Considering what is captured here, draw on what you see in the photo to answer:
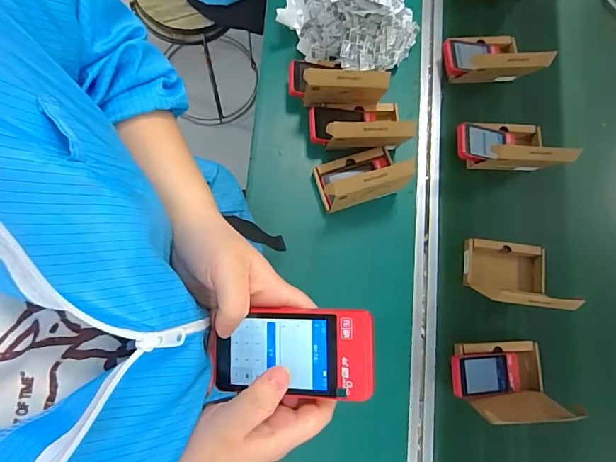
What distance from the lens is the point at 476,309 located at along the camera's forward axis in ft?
2.389

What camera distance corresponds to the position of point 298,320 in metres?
0.301

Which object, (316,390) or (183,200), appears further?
(183,200)

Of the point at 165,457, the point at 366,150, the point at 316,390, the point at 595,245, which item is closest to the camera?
the point at 165,457

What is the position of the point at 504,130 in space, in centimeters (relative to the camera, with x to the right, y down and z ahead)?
(36.5, -18.7, 76.3)

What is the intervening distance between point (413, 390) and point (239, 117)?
1.138 meters

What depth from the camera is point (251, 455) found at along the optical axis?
0.275m

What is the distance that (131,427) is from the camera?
247mm

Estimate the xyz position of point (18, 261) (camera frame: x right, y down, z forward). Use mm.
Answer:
(-123, 13, 174)

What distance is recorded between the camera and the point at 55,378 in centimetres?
22.7

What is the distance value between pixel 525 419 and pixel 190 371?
1.758 feet

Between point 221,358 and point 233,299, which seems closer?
point 233,299

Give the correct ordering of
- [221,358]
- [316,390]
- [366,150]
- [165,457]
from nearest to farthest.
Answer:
[165,457] → [316,390] → [221,358] → [366,150]

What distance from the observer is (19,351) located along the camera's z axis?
0.209 m

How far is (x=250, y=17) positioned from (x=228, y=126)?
1.681ft

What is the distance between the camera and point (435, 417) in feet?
2.238

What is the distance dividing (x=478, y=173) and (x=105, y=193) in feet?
2.233

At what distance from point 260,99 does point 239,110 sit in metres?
0.789

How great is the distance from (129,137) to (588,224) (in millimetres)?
905

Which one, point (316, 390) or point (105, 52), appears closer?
point (316, 390)

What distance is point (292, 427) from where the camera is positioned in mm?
288

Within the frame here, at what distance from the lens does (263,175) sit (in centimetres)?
72.1

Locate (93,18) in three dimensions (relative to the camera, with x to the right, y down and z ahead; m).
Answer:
(-0.170, -0.168, 0.325)
